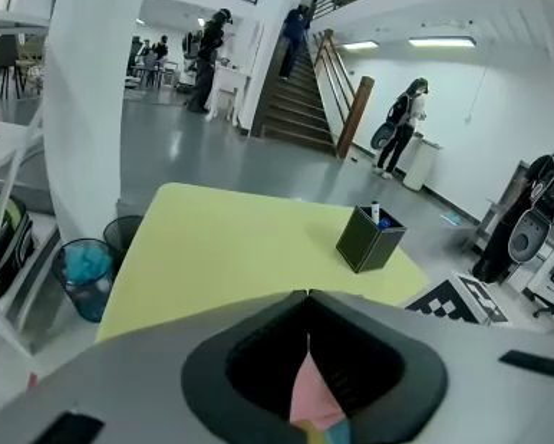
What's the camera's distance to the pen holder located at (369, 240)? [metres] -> The pen holder located at (369, 240) sits about 0.401m away.
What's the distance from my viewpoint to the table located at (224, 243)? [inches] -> Close to 16.3in.
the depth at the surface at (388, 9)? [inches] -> That's 74.5in.
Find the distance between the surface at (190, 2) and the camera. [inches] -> That's 137.0in.
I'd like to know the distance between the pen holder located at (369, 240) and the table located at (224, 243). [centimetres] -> Best guess: 27.6cm.
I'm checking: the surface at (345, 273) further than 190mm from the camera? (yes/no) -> Yes.
